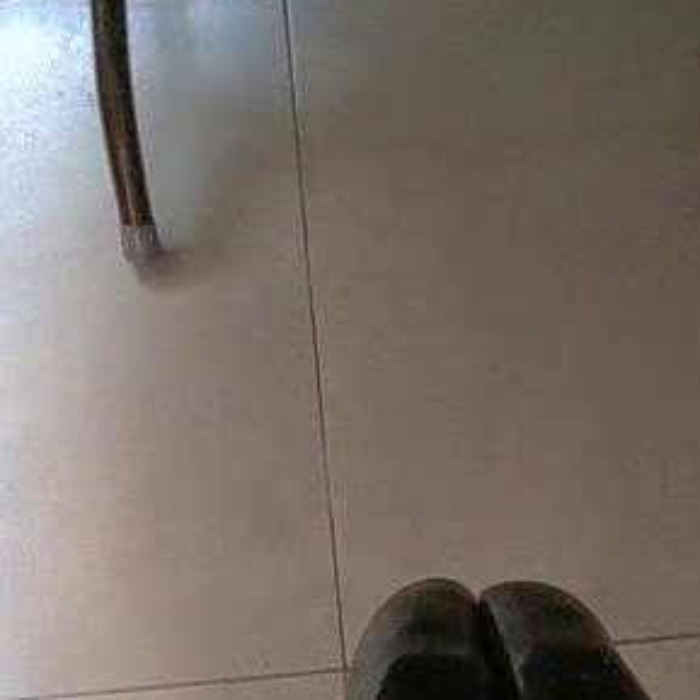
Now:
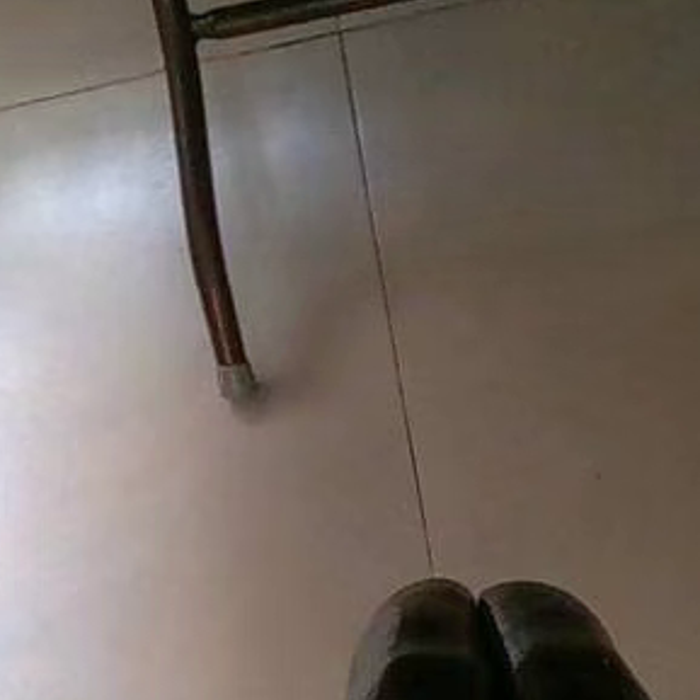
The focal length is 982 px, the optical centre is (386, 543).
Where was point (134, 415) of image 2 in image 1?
[31, 269]
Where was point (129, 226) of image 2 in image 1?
[37, 69]
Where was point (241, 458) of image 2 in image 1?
[140, 323]
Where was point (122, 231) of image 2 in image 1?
[29, 73]
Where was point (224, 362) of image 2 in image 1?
[128, 222]
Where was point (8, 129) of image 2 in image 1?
out of view
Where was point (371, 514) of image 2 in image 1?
[269, 390]
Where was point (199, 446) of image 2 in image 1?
[98, 307]
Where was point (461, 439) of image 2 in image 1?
[364, 323]
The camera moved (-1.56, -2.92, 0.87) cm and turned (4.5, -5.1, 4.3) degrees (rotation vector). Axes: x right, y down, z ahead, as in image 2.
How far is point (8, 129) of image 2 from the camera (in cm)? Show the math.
In image 1: out of view, so can't triangulate
Estimated depth ≈ 80.2 cm
